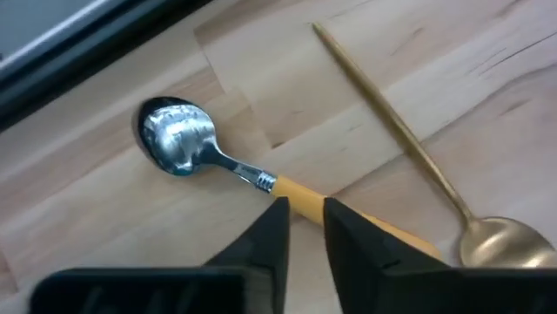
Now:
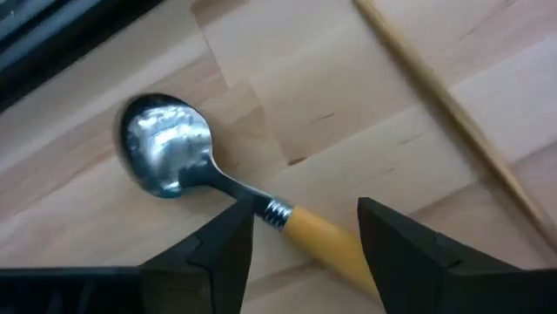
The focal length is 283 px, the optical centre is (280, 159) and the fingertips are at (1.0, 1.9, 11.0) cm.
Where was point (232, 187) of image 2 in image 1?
[233, 164]
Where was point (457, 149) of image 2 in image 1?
[387, 132]
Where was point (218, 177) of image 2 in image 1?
[221, 158]
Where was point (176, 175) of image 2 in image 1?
[188, 158]
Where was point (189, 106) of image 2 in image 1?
[194, 105]
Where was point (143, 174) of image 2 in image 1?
[159, 158]
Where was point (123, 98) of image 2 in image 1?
[137, 102]
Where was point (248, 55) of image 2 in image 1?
[239, 68]
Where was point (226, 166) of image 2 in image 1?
[227, 149]
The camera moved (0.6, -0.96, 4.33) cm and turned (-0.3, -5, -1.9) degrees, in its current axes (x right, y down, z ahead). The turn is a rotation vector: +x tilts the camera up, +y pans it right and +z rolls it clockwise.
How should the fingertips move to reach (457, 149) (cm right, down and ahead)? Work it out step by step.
In image 1: (387, 132)
Lens distortion: small
Without the rotation = (387, 132) rotated by (0.3, 5, 1.9) degrees = (417, 134)
Parallax in x = 417 − 457 = -40 px
Pixels from centre = 417 − 280 = 137 px
Depth = (focal length × move right − pixels from centre × move ahead) / parallax = (283 × 0.6 − 137 × 4.33) / (-40) = (169.8 − 593.21) / (-40) = -423.41 / (-40) = 10.6 cm
Right of the camera = (x − centre x) × depth / focal length = (457 − 280) × 10.6 / 283 = 6.6 cm
Down from the camera = (y − centre y) × depth / focal length = (149 − 159) × 10.6 / 283 = -0.4 cm
Offset = (right, down, depth) − fingertips = (6.6, -0.4, 10.6) − (1.0, 1.9, 11.0) = (5.6, -2.3, -0.4) cm
Would the fingertips close on that exact spot? no
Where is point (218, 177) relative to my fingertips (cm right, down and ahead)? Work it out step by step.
In image 1: (221, 158)
Lens distortion: small
Without the rotation = (221, 158) rotated by (0.3, 5, 1.9) degrees = (246, 155)
Parallax in x = 246 − 218 = 28 px
Pixels from centre = 246 − 280 = -34 px
Depth = (focal length × move right − pixels from centre × move ahead) / parallax = (283 × 0.6 − (-34) × 4.33) / 28 = (169.8 − (-147.22)) / 28 = 317.02 / 28 = 11.3 cm
Right of the camera = (x − centre x) × depth / focal length = (218 − 280) × 11.3 / 283 = -2.5 cm
Down from the camera = (y − centre y) × depth / focal length = (177 − 159) × 11.3 / 283 = 0.7 cm
Offset = (right, down, depth) − fingertips = (-2.5, 0.7, 11.3) − (1.0, 1.9, 11.0) = (-3.5, -1.2, 0.3) cm
Would the fingertips close on that exact spot? maybe
